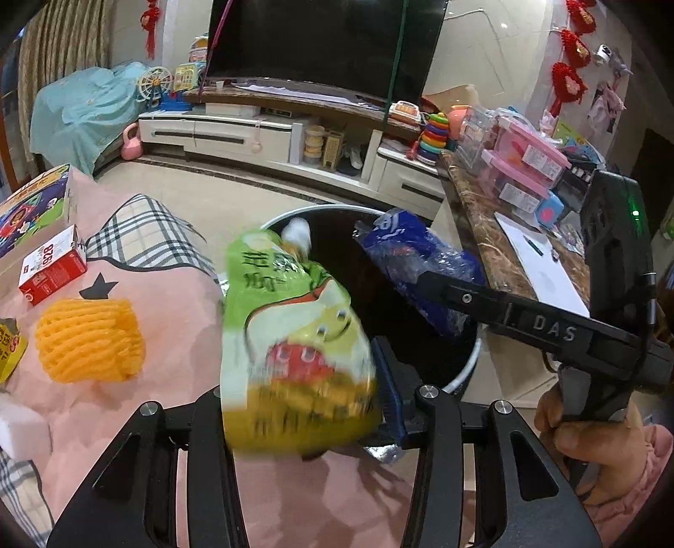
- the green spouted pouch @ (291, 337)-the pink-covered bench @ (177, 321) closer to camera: The green spouted pouch
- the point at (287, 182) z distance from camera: 124.0 cm
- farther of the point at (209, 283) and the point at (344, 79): The point at (344, 79)
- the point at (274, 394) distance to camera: 7.3 cm
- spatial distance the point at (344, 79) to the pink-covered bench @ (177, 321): 125.9 cm
